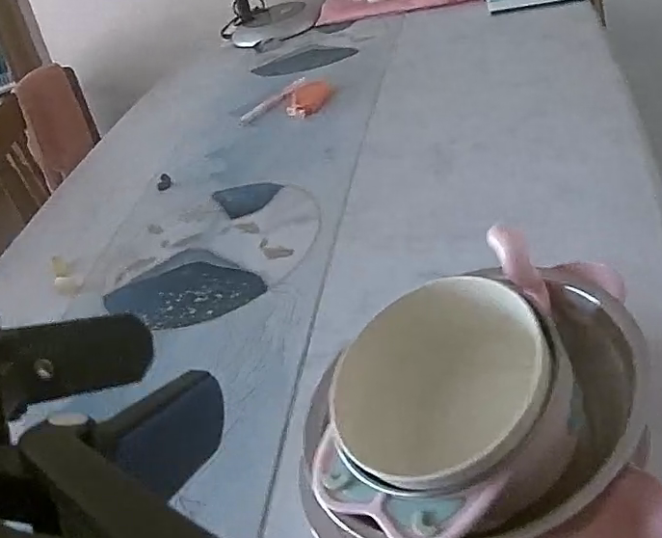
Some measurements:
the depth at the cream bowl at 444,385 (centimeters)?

I'd say 35.4 cm.

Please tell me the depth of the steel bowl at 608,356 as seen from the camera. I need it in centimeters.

Close to 35.0 cm.

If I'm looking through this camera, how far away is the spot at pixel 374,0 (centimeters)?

Close to 128.5 cm.

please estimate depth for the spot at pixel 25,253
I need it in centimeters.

Somewhere near 87.4 cm.

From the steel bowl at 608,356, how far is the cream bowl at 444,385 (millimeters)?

Roughly 87 mm in a straight line.

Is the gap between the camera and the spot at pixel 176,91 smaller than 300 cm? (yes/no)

Yes.

